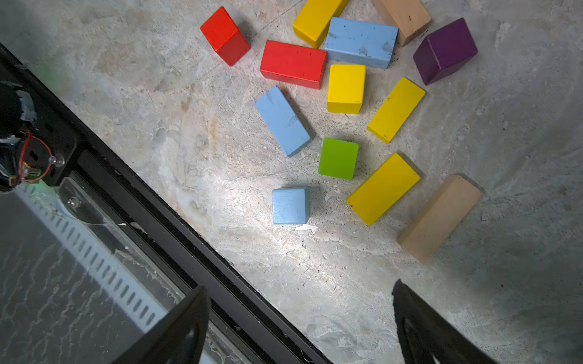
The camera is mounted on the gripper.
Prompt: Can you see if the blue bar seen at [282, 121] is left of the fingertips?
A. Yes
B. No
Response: A

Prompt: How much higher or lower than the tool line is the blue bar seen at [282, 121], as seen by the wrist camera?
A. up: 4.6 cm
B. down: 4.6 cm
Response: A

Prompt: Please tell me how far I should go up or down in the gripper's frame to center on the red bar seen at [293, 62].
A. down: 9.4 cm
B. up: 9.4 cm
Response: B

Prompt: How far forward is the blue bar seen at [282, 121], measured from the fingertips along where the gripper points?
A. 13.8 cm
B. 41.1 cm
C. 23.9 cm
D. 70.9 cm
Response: A

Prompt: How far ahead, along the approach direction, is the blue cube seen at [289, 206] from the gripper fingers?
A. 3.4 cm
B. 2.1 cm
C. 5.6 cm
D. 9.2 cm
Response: D

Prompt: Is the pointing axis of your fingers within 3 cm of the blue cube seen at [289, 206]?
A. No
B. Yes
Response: B

